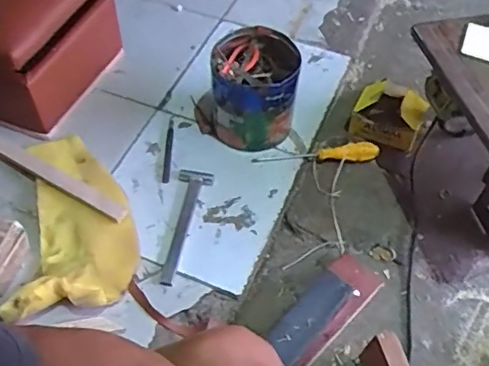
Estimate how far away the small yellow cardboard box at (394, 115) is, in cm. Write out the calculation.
Opposite edges: (355, 101), (423, 124)
Physical size: about 13.0 cm
Size in pixels = sqrt((423 - 355)^2 + (124 - 101)^2) = 72 px
Focal length: about 550 px
Distance from the camera = focal length * physical size / size in pixels = 550 * 13.0 / 72 = 99.3 cm
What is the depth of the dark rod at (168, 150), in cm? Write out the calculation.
Opposite edges: (171, 118), (165, 183)
Physical size: about 11.6 cm
Size in pixels = sqrt((171 - 165)^2 + (183 - 118)^2) = 65 px
Distance from the camera = focal length * physical size / size in pixels = 550 * 11.6 / 65 = 98.2 cm
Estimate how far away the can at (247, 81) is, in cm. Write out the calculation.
Opposite edges: (249, 26), (249, 152)
Physical size: about 22.0 cm
Size in pixels = 152 - 26 = 126 px
Distance from the camera = focal length * physical size / size in pixels = 550 * 22.0 / 126 = 96.0 cm
